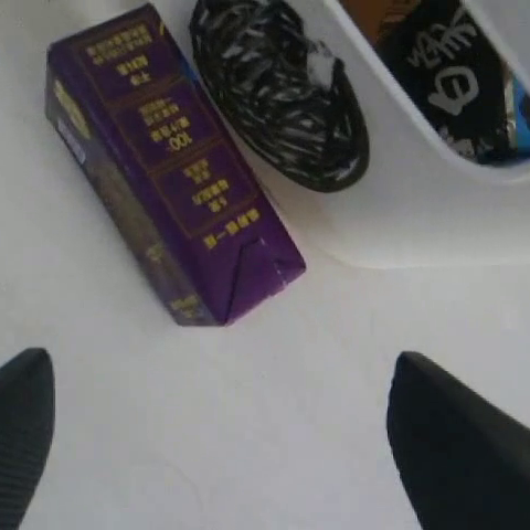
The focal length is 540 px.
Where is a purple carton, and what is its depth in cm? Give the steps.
Pixel: (175, 167)
Opposite edges: (83, 31), (248, 310)
Span in the image = sqrt((248 - 83)**2 + (310 - 31)**2) = 324 px
True span ~ 8.8 cm
Depth = focal length * true span / span in the image = 540 * 8.8 / 324 = 14.7 cm
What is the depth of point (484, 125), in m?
0.19
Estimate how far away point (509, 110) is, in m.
0.19
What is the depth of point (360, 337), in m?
0.22
